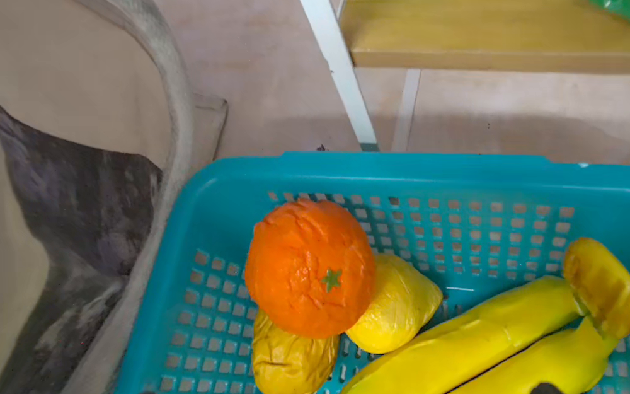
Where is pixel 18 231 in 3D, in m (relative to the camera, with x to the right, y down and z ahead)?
(-0.099, 0.010, 0.151)

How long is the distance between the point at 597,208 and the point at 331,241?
12.4 cm

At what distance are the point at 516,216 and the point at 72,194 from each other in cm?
22.7

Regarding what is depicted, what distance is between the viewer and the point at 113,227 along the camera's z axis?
24.9 cm

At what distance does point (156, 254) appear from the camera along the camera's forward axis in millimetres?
253

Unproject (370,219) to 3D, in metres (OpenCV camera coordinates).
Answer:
(0.034, 0.011, 0.248)

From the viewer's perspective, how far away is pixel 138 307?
240 millimetres

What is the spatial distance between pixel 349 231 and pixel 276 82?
227 mm

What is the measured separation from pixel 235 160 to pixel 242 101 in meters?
0.172

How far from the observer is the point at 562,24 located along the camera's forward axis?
0.150 metres

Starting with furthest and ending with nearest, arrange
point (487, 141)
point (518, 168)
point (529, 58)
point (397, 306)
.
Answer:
point (487, 141) > point (397, 306) > point (518, 168) > point (529, 58)

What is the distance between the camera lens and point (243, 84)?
1.369 ft

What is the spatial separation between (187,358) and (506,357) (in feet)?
0.583

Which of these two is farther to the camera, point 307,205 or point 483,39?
point 307,205

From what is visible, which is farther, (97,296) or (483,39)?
(97,296)

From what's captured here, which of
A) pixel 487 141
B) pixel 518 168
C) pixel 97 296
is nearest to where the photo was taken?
pixel 518 168

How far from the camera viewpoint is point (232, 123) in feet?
1.321

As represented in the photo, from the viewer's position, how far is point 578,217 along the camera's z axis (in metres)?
0.195

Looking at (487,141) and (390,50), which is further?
(487,141)

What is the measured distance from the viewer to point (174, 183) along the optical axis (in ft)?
0.848

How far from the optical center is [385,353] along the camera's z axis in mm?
258

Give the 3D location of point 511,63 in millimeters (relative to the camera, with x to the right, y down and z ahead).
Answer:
(77, -49, 157)

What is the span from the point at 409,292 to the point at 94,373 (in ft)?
0.538
